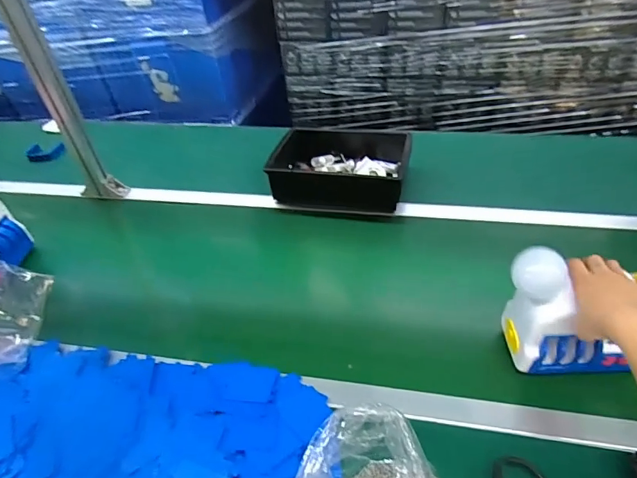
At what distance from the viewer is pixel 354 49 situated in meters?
1.167

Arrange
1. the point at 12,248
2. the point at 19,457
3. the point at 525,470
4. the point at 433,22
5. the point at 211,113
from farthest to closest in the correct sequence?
1. the point at 211,113
2. the point at 433,22
3. the point at 12,248
4. the point at 19,457
5. the point at 525,470

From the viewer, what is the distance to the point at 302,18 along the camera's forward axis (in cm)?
114.3

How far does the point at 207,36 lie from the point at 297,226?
75.2 cm

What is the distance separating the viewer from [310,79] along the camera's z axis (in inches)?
49.06

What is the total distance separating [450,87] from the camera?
116.9cm

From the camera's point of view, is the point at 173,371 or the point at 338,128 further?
the point at 338,128

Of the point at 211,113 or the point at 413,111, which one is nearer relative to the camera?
the point at 413,111

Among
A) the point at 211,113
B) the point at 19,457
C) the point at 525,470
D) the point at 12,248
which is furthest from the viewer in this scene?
the point at 211,113

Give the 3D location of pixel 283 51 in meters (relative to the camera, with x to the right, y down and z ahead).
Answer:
(-0.092, -0.504, 1.203)

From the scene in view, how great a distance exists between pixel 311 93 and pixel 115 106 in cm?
60.6

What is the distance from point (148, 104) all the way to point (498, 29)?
3.279 feet

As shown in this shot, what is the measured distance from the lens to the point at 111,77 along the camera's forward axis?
4.270ft

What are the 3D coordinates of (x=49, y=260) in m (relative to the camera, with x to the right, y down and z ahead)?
(-0.854, 0.073, 1.400)

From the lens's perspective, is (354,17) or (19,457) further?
(354,17)

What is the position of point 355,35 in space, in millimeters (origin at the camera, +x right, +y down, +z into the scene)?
(99, -524, 1147)

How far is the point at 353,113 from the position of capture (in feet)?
4.165

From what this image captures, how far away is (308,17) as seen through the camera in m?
1.138

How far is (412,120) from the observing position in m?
1.243

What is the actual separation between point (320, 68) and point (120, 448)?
1034 mm

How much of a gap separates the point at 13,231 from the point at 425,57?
1.012 m

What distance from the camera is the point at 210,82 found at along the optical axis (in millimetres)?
1280

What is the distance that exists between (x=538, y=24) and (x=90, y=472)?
121.8 centimetres
